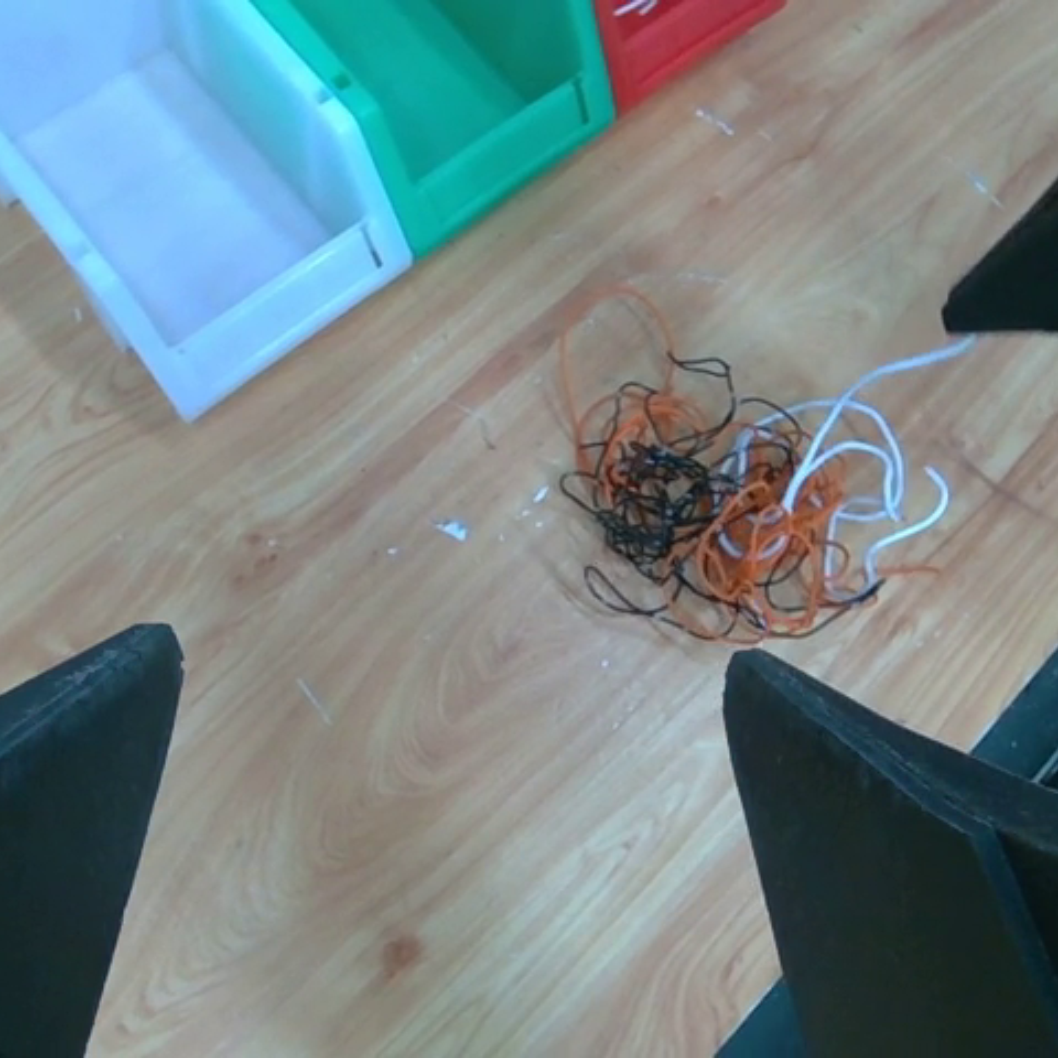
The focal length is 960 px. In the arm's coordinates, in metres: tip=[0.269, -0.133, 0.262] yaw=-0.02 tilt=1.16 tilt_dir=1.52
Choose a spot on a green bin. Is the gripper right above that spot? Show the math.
Green bin: at (472, 87)
Where the gripper would land: (408, 753)
Gap right in the image ≈ 0.022 m
Gap up in the image ≈ 0.317 m
Image right, in the arm's axes = (cos(yaw), sin(yaw)) = (cos(-0.02), sin(-0.02)) = (1.000, -0.020)
Image up, in the arm's axes = (-sin(yaw), cos(yaw)) = (0.020, 1.000)
Move = gap right × image right + gap up × image up = 0.022 × (1.000, -0.020) + 0.317 × (0.020, 1.000) = (0.028, 0.317) m
Goal = tip + move = (0.269, -0.133) + (0.028, 0.317) = (0.297, 0.184) m
Length of the move = √(0.028² + 0.317²) = 0.318 m
Lined up (within 0.02 m)? 0.318 ≥ 0.02, so no
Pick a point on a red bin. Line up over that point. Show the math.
Red bin: at (673, 45)
Where the gripper would land: (408, 753)
Gap right in the image ≈ 0.113 m
Gap up in the image ≈ 0.320 m
Image right, in the arm's axes = (cos(yaw), sin(yaw)) = (cos(-0.02), sin(-0.02)) = (1.000, -0.020)
Image up, in the arm's axes = (-sin(yaw), cos(yaw)) = (0.020, 1.000)
Move = gap right × image right + gap up × image up = 0.113 × (1.000, -0.020) + 0.320 × (0.020, 1.000) = (0.119, 0.318) m
Goal = tip + move = (0.269, -0.133) + (0.119, 0.318) = (0.388, 0.185) m
Length of the move = √(0.119² + 0.318²) = 0.340 m
Lined up to begin with (within 0.02 m)? 0.340 ≥ 0.02, so no
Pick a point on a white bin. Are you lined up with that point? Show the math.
White bin: at (146, 120)
Where the gripper would land: (408, 753)
Gap right in the image ≈ -0.132 m
Gap up in the image ≈ 0.284 m
Image right, in the arm's axes = (cos(yaw), sin(yaw)) = (cos(-0.02), sin(-0.02)) = (1.000, -0.020)
Image up, in the arm's axes = (-sin(yaw), cos(yaw)) = (0.020, 1.000)
Move = gap right × image right + gap up × image up = -0.132 × (1.000, -0.020) + 0.284 × (0.020, 1.000) = (-0.126, 0.287) m
Goal = tip + move = (0.269, -0.133) + (-0.126, 0.287) = (0.143, 0.154) m
Length of the move = √((-0.126)² + 0.287²) = 0.313 m
Lined up (within 0.02 m)? 0.313 ≥ 0.02, so no
